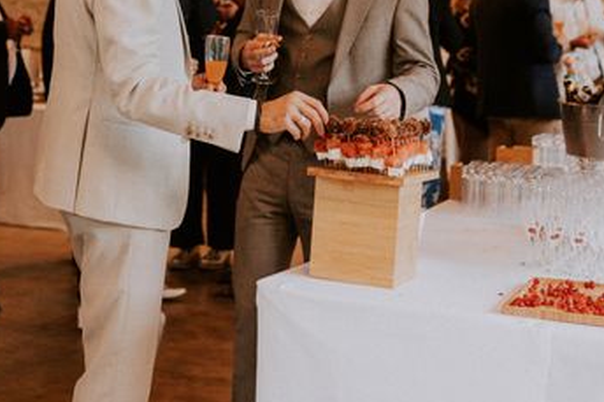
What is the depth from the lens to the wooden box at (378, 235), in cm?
220.3
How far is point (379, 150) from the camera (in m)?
2.195
